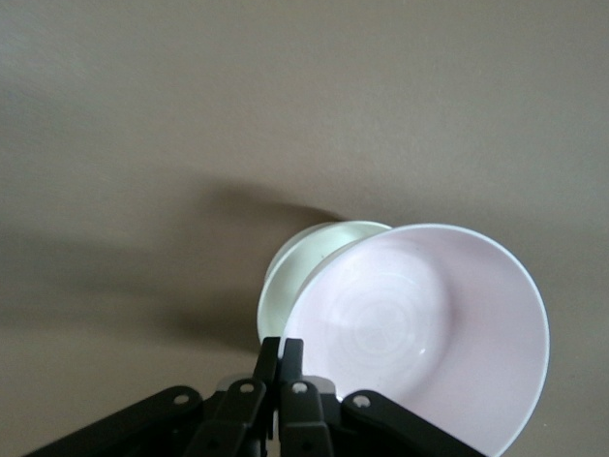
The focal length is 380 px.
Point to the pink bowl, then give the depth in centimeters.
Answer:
(419, 336), 18.9 centimeters

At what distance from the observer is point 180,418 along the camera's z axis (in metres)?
0.105

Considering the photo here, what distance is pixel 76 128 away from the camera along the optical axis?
0.209 meters

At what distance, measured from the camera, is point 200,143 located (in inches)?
8.93

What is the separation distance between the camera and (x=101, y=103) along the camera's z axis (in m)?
0.209

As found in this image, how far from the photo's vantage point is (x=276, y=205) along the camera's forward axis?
246mm

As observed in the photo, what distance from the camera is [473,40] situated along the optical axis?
25.4 centimetres

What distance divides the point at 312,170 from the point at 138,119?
0.354 ft

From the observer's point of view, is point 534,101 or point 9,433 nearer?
point 9,433

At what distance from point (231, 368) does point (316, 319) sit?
0.381 ft

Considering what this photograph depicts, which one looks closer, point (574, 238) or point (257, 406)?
point (257, 406)

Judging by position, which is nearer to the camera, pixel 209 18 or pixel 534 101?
pixel 209 18

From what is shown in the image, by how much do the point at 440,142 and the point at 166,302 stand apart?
21.6 centimetres

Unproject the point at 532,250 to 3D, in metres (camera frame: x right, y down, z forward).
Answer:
(0.186, 0.018, 0.303)

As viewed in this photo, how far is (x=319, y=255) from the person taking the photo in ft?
0.727

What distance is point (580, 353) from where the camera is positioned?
341 mm

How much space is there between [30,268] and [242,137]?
0.481ft

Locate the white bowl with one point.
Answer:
[303, 269]

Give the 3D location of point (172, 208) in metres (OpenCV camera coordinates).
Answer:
(-0.081, -0.012, 0.231)
